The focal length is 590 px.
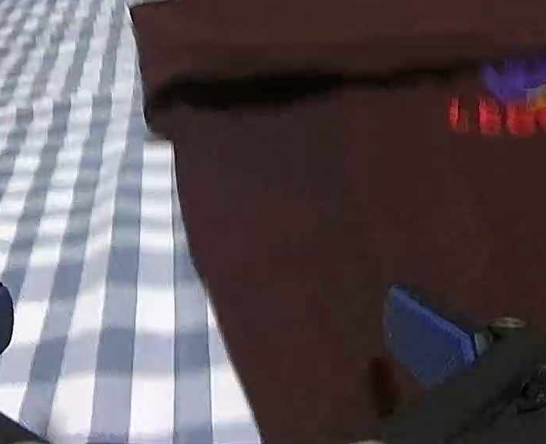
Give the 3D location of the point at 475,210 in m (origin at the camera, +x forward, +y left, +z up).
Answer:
(0.252, -0.091, 0.003)

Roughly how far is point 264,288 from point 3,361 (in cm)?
11.2

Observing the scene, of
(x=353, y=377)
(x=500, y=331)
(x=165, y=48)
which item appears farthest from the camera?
(x=165, y=48)

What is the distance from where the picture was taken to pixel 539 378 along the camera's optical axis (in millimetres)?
83

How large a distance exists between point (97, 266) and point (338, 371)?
0.422 feet

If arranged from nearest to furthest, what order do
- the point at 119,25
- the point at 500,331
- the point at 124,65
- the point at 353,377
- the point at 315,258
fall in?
the point at 500,331 → the point at 353,377 → the point at 315,258 → the point at 124,65 → the point at 119,25

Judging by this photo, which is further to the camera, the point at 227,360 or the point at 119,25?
the point at 119,25

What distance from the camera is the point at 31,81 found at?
1.458ft

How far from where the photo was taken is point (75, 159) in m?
0.342

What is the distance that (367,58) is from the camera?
360 millimetres

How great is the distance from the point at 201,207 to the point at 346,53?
16.1 centimetres

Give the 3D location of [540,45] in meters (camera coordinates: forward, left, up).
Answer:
(0.361, -0.188, 0.114)

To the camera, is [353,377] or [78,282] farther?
[78,282]

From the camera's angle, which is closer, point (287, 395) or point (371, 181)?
point (287, 395)

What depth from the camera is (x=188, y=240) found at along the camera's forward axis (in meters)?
0.262

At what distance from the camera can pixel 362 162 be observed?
28.5 cm

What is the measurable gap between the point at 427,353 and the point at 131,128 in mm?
285

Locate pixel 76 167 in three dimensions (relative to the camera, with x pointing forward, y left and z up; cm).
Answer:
(33.6, 11.8, 3.1)

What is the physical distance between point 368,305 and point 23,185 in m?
0.221

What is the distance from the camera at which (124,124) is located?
1.205 ft

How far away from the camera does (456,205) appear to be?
256mm

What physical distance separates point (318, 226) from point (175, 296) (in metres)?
0.067

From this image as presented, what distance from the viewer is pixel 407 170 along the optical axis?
0.911 feet
